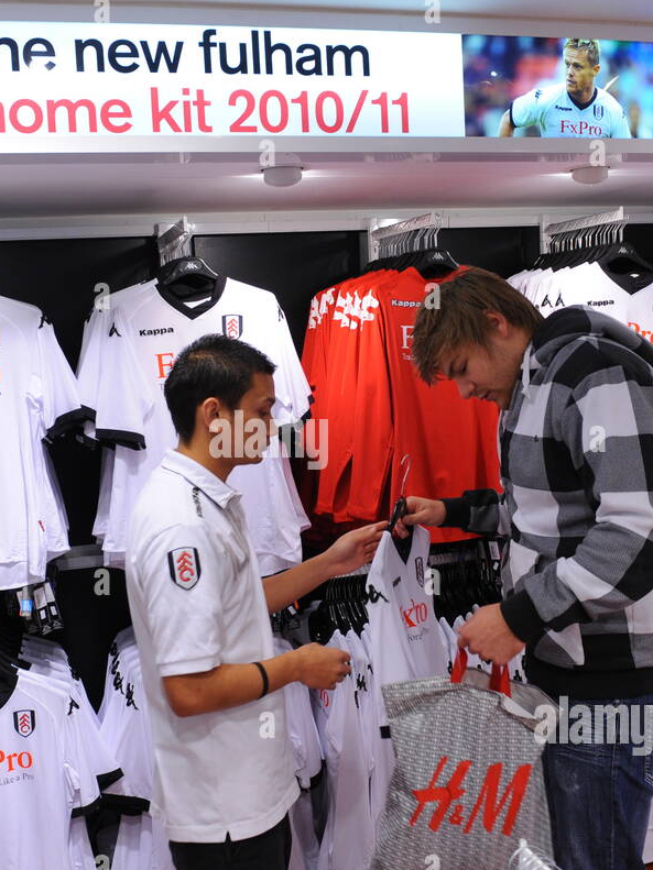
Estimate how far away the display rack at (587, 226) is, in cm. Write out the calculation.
Opposite edges: (540, 241), (629, 219)
Actual size: about 36.1 cm
Apparent size = sqrt((629 - 540)^2 + (241 - 219)^2) = 92 px
Focal length: about 950 px
Depth = focal length * actual size / apparent size = 950 * 36.1 / 92 = 372.8 cm
